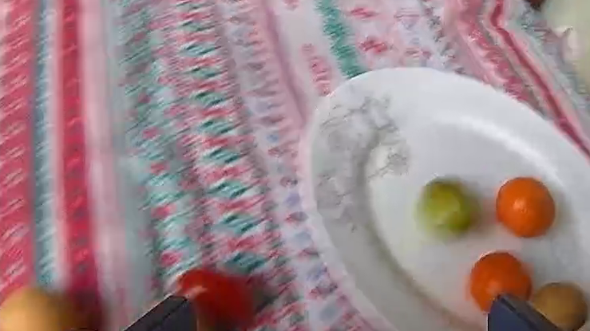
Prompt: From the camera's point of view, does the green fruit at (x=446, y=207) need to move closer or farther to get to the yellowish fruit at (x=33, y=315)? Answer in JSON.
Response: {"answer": "closer"}

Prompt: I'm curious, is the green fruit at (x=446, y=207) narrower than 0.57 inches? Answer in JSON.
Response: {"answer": false}

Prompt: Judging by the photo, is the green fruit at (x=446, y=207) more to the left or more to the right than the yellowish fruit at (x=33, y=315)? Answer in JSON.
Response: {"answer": "right"}

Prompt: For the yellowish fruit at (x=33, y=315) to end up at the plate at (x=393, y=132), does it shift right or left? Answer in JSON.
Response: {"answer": "right"}

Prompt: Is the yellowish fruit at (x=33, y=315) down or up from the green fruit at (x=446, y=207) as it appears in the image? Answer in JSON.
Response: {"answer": "down"}

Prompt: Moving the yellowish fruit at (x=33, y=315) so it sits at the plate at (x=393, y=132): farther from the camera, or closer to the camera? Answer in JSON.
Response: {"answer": "farther"}

